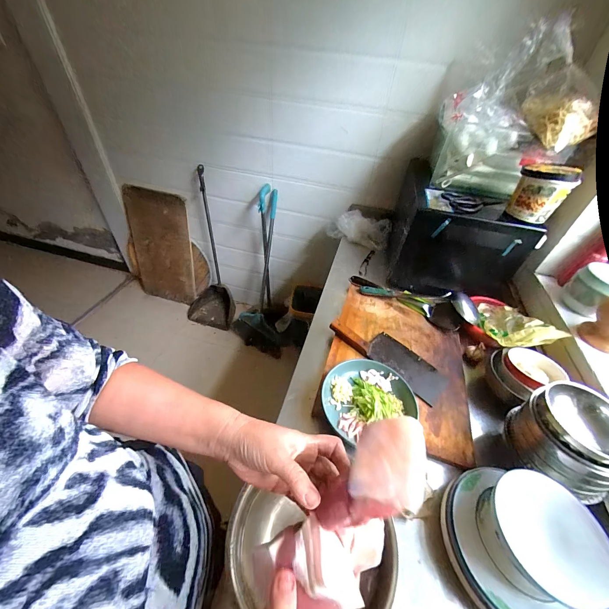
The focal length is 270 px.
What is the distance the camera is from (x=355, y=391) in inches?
22.64

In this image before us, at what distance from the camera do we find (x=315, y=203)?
1.196 metres

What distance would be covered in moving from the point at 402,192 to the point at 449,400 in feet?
2.458

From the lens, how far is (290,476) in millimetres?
259

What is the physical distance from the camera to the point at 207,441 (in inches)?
12.18

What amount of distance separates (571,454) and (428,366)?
0.919 ft

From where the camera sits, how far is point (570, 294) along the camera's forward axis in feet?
2.259

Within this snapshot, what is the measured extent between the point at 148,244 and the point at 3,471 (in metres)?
1.709

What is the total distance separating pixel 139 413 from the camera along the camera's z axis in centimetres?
31.3

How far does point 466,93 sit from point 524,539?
91.6 centimetres

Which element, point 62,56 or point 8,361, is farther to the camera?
point 62,56

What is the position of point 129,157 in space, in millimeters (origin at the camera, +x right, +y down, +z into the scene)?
(-866, -727, 1348)

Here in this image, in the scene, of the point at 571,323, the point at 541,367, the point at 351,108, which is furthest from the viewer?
the point at 351,108

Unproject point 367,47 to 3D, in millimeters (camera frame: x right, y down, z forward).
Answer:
(148, -603, 639)

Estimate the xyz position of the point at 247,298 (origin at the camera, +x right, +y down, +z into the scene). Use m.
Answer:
(-0.357, -0.040, 1.697)

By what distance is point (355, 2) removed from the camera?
1.547 ft

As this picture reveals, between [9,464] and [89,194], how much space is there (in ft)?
6.419

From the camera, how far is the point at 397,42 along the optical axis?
658 millimetres

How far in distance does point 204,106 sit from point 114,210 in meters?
1.041

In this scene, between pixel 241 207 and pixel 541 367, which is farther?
pixel 241 207

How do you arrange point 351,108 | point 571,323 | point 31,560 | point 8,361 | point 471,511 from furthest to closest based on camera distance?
point 351,108
point 571,323
point 471,511
point 8,361
point 31,560

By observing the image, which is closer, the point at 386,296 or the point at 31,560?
the point at 31,560

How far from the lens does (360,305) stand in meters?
0.794
